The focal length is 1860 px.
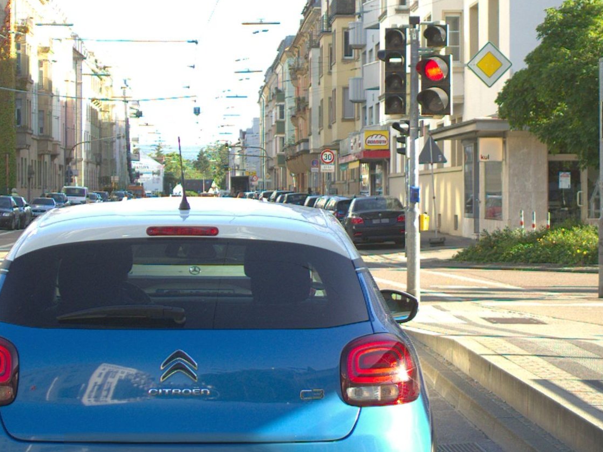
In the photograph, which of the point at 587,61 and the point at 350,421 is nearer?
the point at 350,421

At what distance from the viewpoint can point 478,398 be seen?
12.7 m

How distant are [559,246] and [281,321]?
3434 centimetres

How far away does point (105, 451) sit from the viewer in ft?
18.8

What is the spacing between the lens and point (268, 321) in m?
5.90

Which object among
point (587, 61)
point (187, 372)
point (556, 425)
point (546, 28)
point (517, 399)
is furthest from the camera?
point (546, 28)

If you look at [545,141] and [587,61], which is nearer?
[587,61]

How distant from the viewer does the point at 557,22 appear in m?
48.6

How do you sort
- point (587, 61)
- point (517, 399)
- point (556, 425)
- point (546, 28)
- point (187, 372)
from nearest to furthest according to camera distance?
point (187, 372) → point (556, 425) → point (517, 399) → point (587, 61) → point (546, 28)

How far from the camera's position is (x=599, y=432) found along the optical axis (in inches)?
378

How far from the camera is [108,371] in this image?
580cm

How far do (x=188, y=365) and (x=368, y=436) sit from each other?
0.61 metres

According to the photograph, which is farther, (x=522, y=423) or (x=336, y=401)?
(x=522, y=423)

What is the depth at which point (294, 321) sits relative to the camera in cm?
594

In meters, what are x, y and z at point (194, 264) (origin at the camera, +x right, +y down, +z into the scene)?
(-0.34, 0.12, 5.95)

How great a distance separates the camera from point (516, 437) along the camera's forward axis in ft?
36.1

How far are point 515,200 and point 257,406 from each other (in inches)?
1739

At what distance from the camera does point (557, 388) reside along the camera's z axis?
1143 centimetres

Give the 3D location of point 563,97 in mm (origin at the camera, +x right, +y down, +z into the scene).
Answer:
(5572, -2717, 39758)

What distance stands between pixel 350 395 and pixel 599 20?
36.1 meters

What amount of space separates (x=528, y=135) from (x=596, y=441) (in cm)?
3923

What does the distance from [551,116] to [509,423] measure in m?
30.8

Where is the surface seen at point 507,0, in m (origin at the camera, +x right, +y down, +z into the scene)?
(5.74, -6.27, 52.03)
